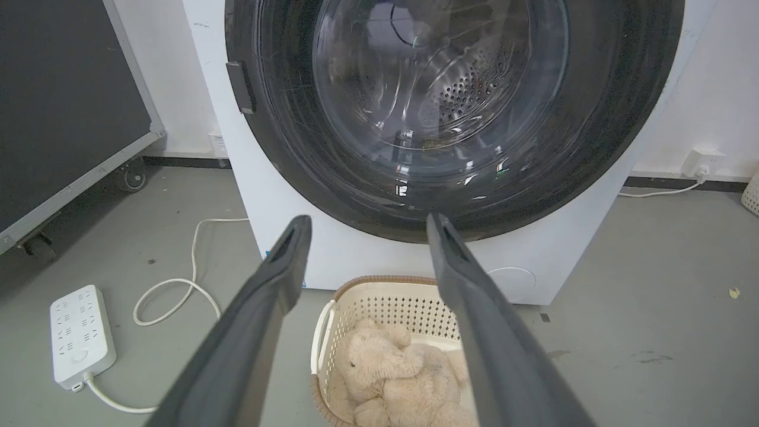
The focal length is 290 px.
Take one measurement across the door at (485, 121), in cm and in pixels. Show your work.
Real size ≈ 47.9 cm
Endpoints: (248, 121), (645, 121)
Size in pixels = 645 - 248 = 397 px
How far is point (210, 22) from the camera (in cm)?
34.1
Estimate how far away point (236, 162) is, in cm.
46.0
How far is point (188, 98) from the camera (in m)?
1.004
